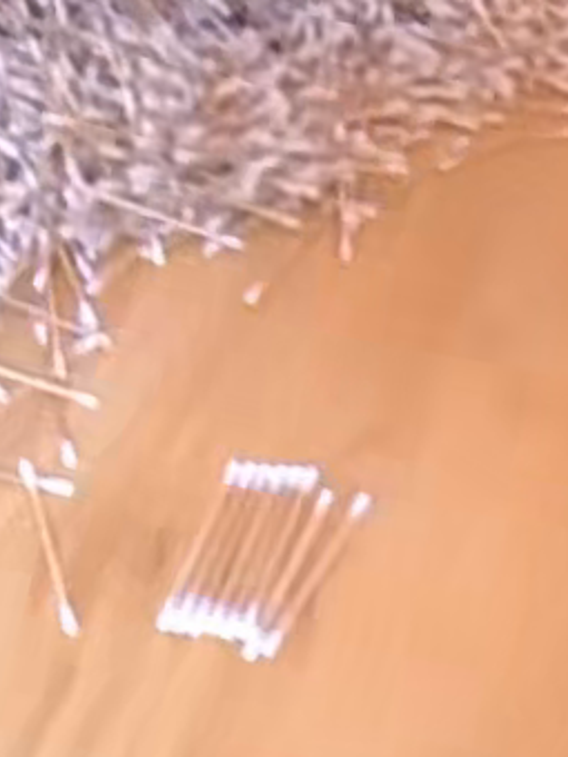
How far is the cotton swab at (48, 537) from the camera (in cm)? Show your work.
Edge pixels: (24, 459), (73, 636)
Physical size ~ 5.9 cm
Apparent size = sqrt((73 - 24)**2 + (636 - 459)**2) = 184 px
Focal length ~ 1440 px
Depth = focal length * physical size / apparent size = 1440 * 5.9 / 184 = 46.2 cm
